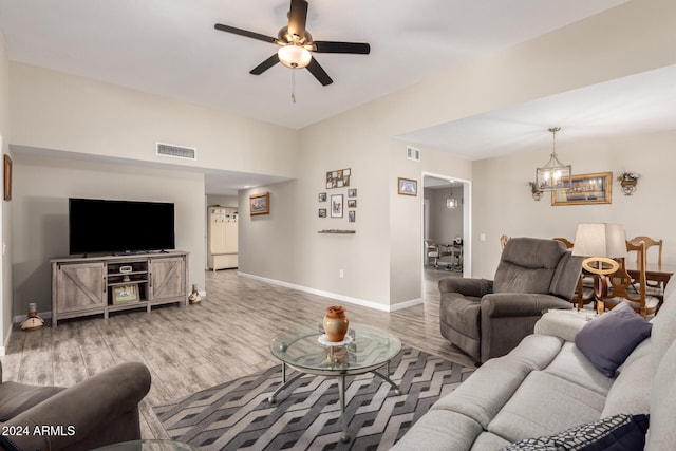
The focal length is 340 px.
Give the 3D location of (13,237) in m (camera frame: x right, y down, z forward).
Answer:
(-3.86, 0.14, 4.08)

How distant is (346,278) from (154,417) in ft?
11.6

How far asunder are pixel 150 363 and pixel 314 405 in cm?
162

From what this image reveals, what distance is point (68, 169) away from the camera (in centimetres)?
448

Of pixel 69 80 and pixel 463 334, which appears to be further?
pixel 69 80

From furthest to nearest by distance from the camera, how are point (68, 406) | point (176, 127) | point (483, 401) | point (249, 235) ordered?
point (249, 235)
point (176, 127)
point (483, 401)
point (68, 406)

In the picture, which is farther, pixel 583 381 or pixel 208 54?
pixel 208 54

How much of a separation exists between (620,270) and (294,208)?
4.77 metres

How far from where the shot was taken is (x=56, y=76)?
13.1 ft

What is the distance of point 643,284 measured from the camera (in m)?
3.25

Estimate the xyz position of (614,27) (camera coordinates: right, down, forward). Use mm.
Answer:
(2267, -1621, 2812)

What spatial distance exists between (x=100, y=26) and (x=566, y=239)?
647cm

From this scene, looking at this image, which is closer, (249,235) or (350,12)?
(350,12)

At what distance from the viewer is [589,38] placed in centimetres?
294

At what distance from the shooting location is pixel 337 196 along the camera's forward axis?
18.0ft

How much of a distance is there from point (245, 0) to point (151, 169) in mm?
3290

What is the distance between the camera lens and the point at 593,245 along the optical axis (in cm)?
261

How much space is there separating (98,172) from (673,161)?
7.65 m

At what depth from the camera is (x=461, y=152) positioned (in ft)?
18.8

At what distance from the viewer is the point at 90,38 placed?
10.8 feet

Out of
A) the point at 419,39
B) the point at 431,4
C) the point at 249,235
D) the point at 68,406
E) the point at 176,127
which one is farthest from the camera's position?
the point at 249,235

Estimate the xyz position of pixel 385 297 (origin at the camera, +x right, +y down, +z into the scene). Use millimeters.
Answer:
(659, 1007, 4805)

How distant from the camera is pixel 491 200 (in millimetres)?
6254
